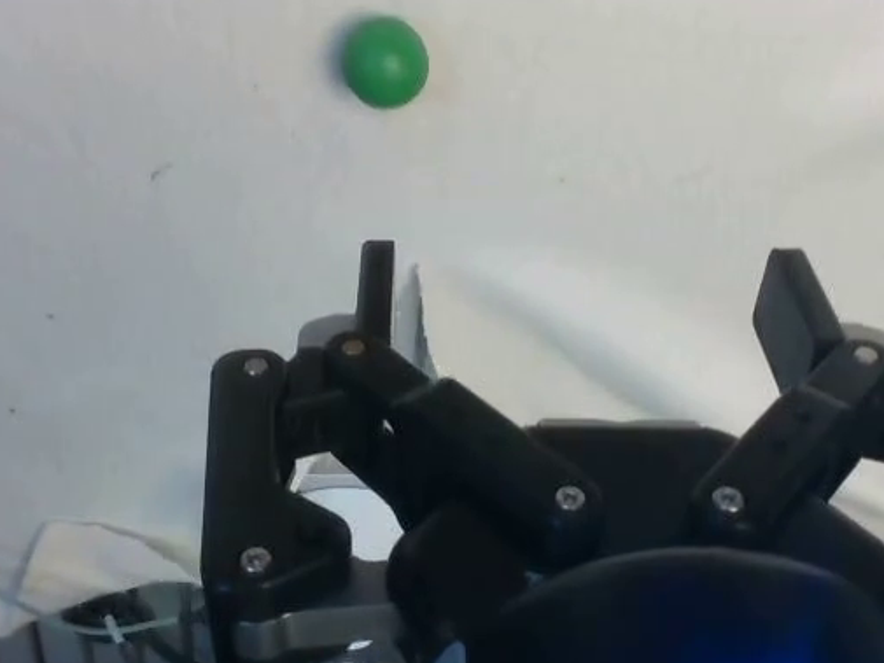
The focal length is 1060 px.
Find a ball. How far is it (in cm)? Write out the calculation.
Location: (385, 62)
Edge pixels: (342, 62), (427, 62)
Size in pixels = 427 - 342 = 85 px
Physical size ≈ 4.2 cm
Distance = focal length × physical size / size in pixels = 1060 × 4.2 / 85 = 52.4 cm
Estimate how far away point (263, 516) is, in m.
0.15
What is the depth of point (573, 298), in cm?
66.0
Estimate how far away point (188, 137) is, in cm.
57.9
